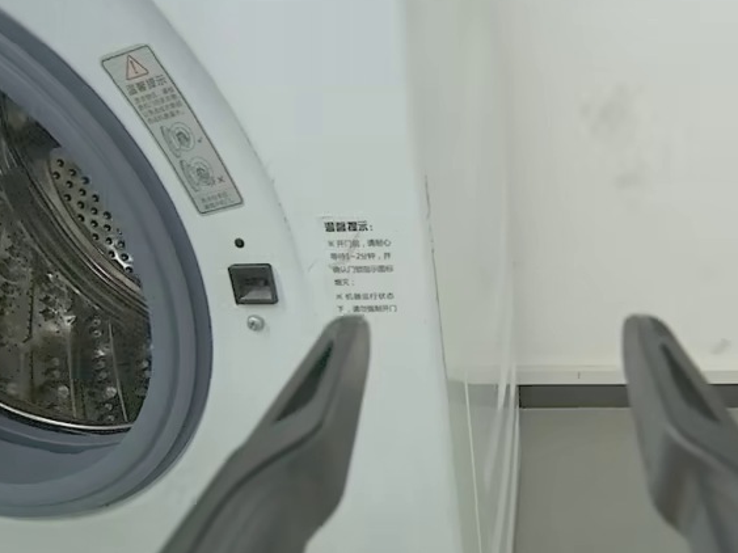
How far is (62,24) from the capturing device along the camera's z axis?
325 mm

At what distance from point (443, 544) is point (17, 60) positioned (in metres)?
0.333

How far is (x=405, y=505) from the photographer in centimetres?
36.7

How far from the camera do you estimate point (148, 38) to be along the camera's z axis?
31.6 centimetres

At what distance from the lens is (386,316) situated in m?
0.320

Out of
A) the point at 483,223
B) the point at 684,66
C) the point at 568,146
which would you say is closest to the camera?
the point at 483,223

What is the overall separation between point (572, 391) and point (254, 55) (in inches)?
33.51

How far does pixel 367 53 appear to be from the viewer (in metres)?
0.273

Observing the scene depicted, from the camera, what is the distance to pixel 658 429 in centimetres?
8.5

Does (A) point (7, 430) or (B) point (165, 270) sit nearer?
(B) point (165, 270)

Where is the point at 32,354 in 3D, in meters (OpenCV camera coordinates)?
(-0.359, 0.085, 0.765)

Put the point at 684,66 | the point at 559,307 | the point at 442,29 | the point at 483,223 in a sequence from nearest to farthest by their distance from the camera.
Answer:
the point at 442,29, the point at 483,223, the point at 684,66, the point at 559,307

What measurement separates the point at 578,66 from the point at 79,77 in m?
0.660

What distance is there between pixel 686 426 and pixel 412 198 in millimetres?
220

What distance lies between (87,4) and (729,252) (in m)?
0.832

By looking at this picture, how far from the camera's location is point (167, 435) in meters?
0.414

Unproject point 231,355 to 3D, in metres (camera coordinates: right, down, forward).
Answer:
(-0.075, 0.044, 0.379)

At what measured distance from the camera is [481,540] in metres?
0.451

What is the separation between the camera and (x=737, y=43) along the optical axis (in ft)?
2.484

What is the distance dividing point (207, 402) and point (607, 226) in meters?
0.668

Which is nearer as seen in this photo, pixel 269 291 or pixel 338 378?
pixel 338 378

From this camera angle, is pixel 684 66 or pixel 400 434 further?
pixel 684 66

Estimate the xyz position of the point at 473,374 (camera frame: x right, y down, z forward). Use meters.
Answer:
(0.070, 0.066, 0.431)
